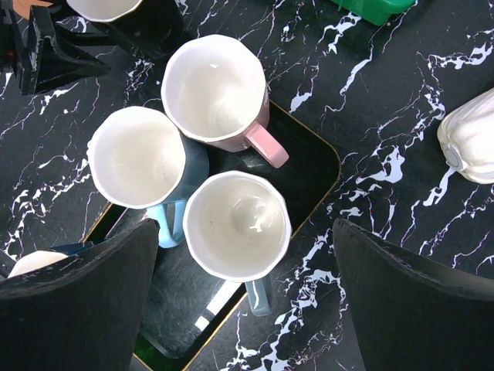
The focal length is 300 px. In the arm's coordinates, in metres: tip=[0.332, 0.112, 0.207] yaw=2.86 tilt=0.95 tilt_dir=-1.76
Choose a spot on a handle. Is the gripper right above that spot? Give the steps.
Handle: pixel (268, 147)
Going straight down, the gripper lands at: (269, 219)
Error right in the image ≈ 0.005 m
Error up in the image ≈ 0.059 m
Image right, in the arm's axes = (cos(yaw), sin(yaw)) = (cos(2.86), sin(2.86)) = (-0.961, 0.278)
Image up, in the arm's axes = (-sin(yaw), cos(yaw)) = (-0.278, -0.961)
Move = error right × image right + error up × image up = 0.005 × (-0.961, 0.278) + 0.059 × (-0.278, -0.961) = (-0.021, -0.055) m
Goal = tip + move = (0.332, 0.112) + (-0.021, -0.055) = (0.311, 0.057) m
Distance to move = √((-0.021)² + (-0.055)²) = 0.059 m
Lined up (within 0.02 m)? 0.059 ≥ 0.02, so no
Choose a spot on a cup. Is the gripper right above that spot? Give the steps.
Cup: pixel (214, 100)
Going straight down, the gripper lands at: (269, 219)
Error right in the image ≈ -0.055 m
Error up in the image ≈ 0.127 m
Image right, in the arm's axes = (cos(yaw), sin(yaw)) = (cos(2.86), sin(2.86)) = (-0.961, 0.278)
Image up, in the arm's axes = (-sin(yaw), cos(yaw)) = (-0.278, -0.961)
Move = error right × image right + error up × image up = -0.055 × (-0.961, 0.278) + 0.127 × (-0.278, -0.961) = (0.018, -0.137) m
Goal = tip + move = (0.332, 0.112) + (0.018, -0.137) = (0.350, -0.025) m
Distance to move = √(0.018² + (-0.137)²) = 0.138 m
Lined up (within 0.02 m)? 0.138 ≥ 0.02, so no
